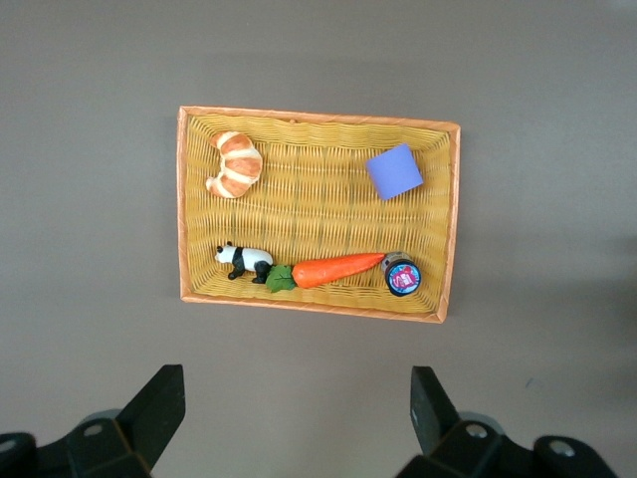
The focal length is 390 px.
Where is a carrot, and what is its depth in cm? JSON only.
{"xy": [315, 273], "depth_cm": 59.1}
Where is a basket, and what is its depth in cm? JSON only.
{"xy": [313, 206], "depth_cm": 61.0}
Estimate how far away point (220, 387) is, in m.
0.658
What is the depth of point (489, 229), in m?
0.603
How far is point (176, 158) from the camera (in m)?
0.554
